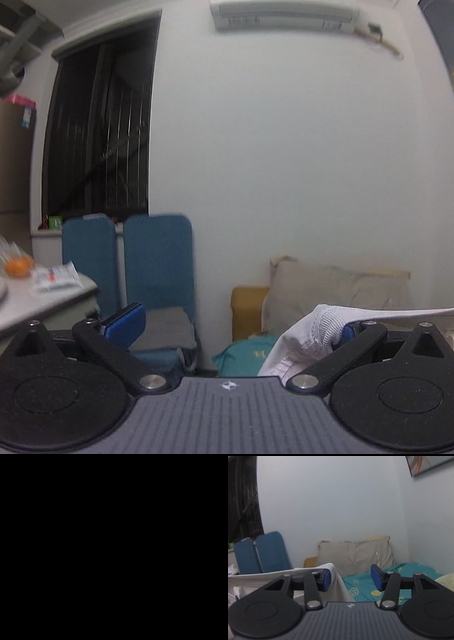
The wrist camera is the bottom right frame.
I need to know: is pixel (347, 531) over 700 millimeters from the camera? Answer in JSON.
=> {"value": true}
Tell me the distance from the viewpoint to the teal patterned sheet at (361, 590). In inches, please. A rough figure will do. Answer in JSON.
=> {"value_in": 35}
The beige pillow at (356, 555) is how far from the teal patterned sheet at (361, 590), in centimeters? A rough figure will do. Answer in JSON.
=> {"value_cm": 35}
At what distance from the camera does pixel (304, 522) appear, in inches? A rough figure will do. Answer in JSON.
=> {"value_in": 52}
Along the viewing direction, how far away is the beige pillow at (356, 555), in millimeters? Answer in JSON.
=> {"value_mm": 1154}
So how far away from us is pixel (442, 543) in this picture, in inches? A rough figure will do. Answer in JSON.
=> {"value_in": 29}
